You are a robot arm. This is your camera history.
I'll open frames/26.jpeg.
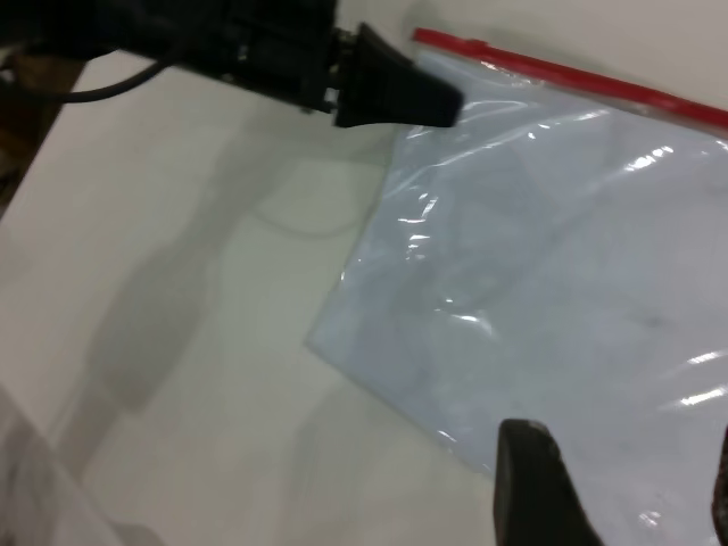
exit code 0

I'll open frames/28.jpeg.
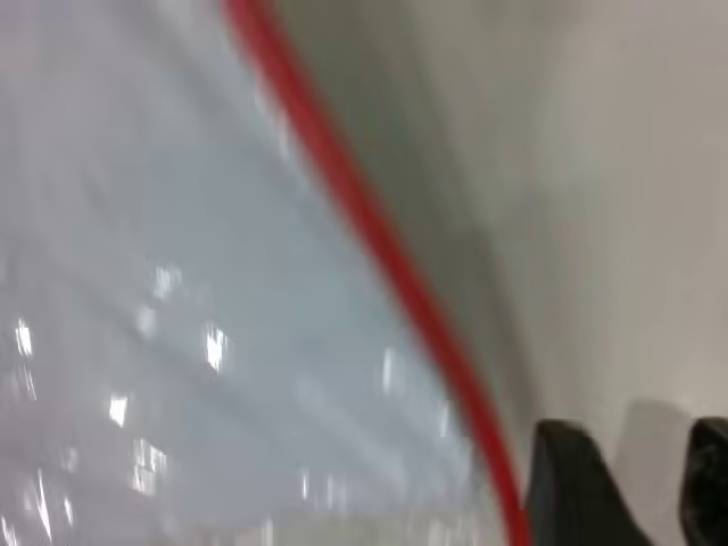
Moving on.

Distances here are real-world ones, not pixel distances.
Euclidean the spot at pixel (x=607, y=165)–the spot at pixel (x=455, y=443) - 3.1 in
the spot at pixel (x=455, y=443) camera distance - 7.1 in
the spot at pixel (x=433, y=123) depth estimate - 7.3 in
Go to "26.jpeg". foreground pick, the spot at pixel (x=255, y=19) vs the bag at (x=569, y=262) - the spot at pixel (x=255, y=19)
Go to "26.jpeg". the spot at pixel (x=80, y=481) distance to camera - 22.1 in
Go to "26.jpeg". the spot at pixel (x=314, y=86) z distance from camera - 13.4 in
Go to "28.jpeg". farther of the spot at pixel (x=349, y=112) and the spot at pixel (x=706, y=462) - the spot at pixel (x=349, y=112)
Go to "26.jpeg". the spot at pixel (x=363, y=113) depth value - 14.2 in
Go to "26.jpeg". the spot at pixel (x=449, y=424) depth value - 15.3 in
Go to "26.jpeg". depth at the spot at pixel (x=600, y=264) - 14.4 in
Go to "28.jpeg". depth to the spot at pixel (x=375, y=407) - 7.5 in
